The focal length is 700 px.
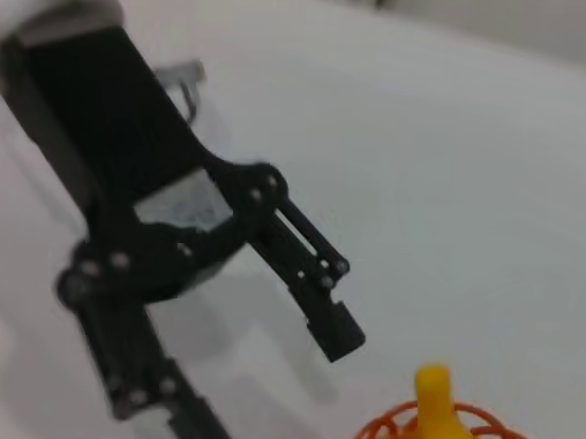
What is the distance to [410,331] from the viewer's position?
0.364 metres

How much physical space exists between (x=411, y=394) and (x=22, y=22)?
0.236 metres

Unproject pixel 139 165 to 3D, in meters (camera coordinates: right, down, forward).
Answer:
(-0.047, -0.017, 0.216)

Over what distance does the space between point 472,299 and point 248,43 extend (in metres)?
0.230

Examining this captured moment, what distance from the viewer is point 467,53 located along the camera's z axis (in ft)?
1.858

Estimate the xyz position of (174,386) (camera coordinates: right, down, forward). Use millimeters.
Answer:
(-34, 49, 205)

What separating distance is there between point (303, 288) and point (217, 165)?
5.5cm

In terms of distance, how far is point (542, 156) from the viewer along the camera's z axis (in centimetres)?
50.7

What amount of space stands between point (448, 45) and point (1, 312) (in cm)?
40.4

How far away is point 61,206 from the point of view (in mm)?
348

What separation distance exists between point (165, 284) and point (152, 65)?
10.28 inches

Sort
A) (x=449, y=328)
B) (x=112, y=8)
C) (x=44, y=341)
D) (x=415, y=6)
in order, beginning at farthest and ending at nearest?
1. (x=415, y=6)
2. (x=449, y=328)
3. (x=44, y=341)
4. (x=112, y=8)

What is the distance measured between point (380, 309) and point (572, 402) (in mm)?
114

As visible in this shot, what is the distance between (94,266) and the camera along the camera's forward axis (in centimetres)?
20.1

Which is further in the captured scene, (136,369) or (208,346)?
(208,346)

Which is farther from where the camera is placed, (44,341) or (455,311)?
(455,311)

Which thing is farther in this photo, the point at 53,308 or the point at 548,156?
the point at 548,156

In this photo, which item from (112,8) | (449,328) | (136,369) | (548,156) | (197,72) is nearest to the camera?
(136,369)

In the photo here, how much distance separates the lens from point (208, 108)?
1.400 feet

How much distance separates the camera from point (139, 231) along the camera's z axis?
8.16 inches

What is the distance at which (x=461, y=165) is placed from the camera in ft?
1.540

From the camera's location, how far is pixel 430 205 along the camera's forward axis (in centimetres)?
43.4

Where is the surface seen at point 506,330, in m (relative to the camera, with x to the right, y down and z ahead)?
(0.119, 0.062, 0.387)
